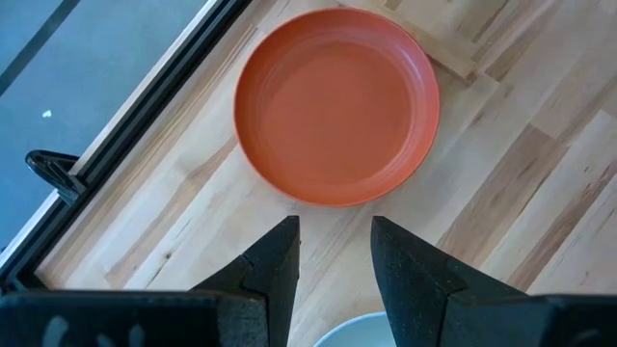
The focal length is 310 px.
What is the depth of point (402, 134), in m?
0.310
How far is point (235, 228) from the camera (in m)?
0.329
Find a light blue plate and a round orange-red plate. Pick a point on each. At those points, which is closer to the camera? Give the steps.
Light blue plate: at (364, 332), depth ≈ 28.6 cm
Round orange-red plate: at (337, 93), depth ≈ 32.6 cm
Compare the depths: 28.6 < 32.6
Closer to the camera: light blue plate
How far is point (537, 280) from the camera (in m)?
0.289
